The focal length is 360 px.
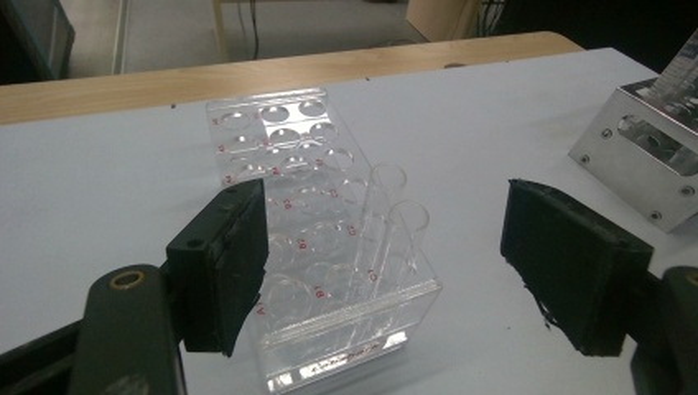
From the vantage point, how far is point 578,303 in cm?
7.5

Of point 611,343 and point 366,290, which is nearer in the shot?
point 611,343

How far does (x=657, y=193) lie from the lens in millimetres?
281

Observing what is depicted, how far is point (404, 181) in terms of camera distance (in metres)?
0.14

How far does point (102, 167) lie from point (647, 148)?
426 mm

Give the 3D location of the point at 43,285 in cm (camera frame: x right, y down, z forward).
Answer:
(-17.8, 5.1, 20.7)

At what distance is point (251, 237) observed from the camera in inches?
3.29

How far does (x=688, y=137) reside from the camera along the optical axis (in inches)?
10.03

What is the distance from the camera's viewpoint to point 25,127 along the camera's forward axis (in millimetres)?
292

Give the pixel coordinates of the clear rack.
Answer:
[318,239]

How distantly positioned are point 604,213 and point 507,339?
0.520 ft

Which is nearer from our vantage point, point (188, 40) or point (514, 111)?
point (514, 111)

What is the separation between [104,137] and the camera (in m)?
0.29

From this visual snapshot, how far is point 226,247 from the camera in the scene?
69 mm

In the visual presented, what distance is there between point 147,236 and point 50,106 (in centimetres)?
21.6

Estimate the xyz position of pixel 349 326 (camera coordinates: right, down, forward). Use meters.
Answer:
(0.000, 0.055, 0.151)

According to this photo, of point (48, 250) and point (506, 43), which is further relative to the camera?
point (506, 43)

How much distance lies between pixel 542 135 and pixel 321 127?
0.25 m
